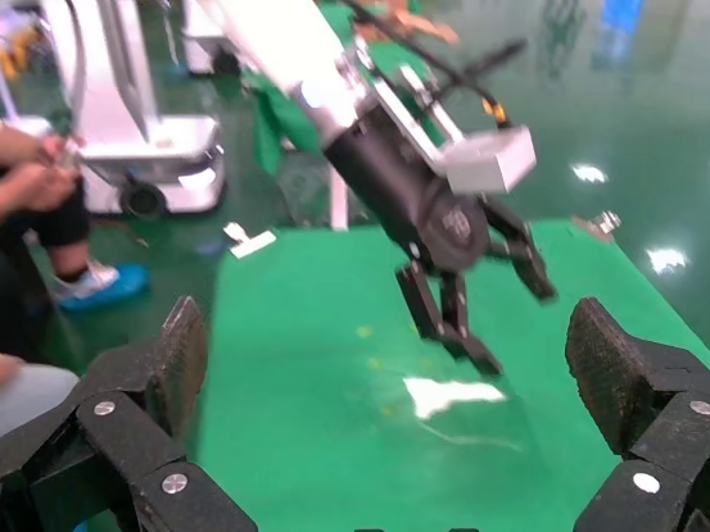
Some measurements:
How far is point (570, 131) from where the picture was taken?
2.742 metres.
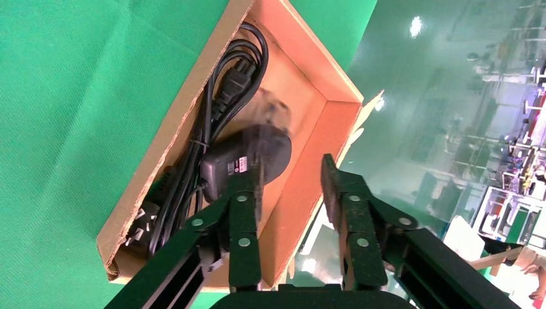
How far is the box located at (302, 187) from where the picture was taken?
0.341 metres.
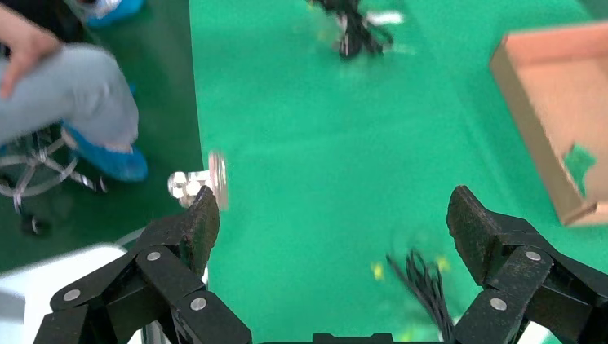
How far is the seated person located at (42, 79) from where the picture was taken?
0.691 metres.
